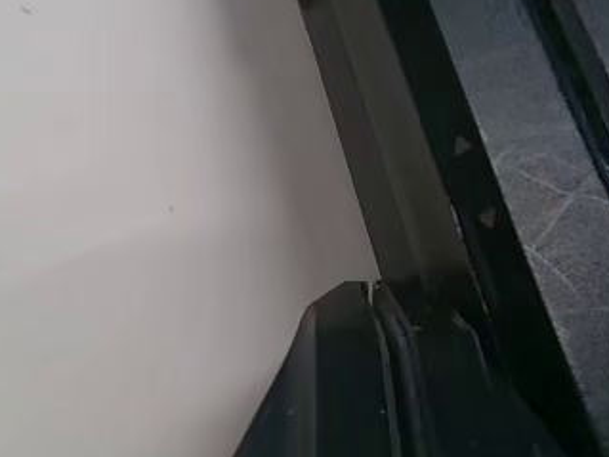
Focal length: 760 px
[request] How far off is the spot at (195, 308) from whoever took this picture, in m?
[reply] approx. 0.106 m
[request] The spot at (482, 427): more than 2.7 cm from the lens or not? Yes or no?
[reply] yes
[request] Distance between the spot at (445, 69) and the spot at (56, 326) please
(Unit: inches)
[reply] approx. 2.4 in
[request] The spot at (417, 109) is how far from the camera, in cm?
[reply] approx. 9.0 cm
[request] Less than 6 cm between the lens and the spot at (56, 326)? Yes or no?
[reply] no
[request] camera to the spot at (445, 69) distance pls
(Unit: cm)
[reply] approx. 8.9 cm
